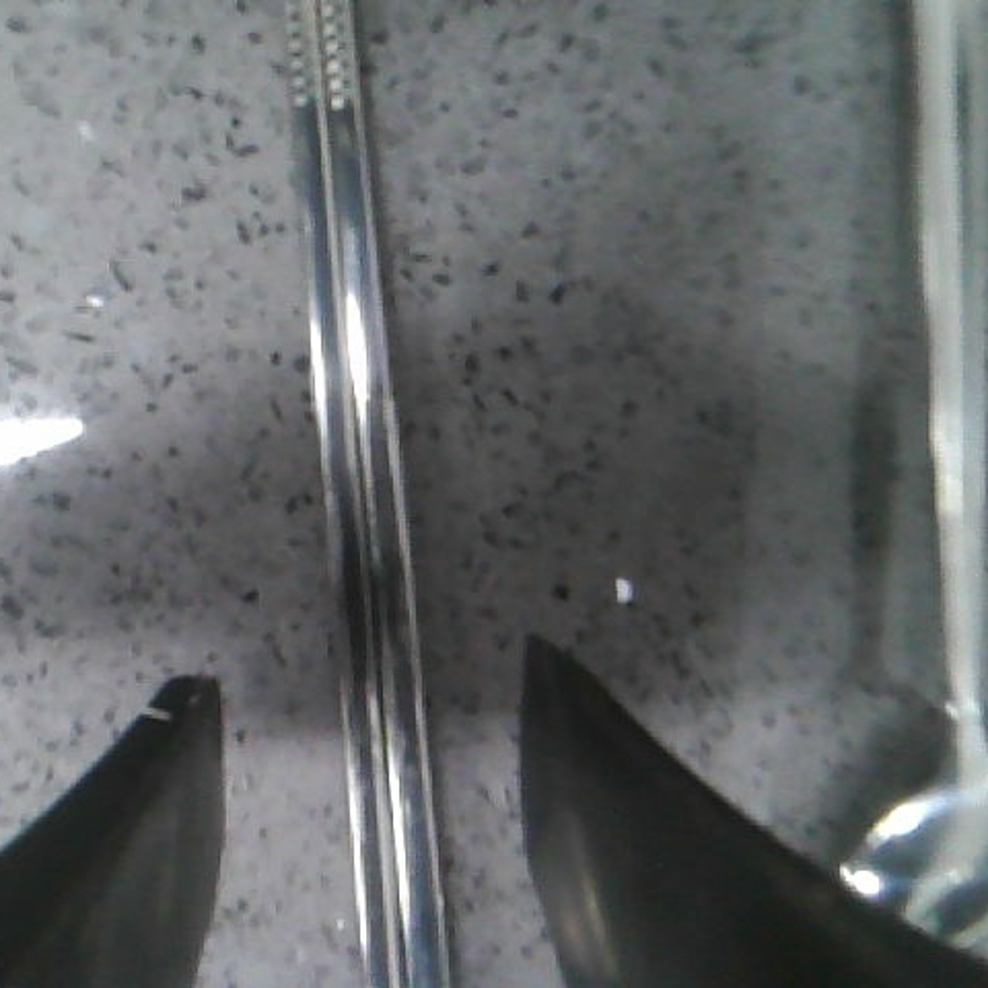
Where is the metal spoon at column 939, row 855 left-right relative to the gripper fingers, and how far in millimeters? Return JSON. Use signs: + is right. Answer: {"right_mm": 89}
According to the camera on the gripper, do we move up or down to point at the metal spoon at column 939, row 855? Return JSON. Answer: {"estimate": "down"}
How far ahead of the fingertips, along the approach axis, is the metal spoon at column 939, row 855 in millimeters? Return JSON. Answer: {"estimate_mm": 33}
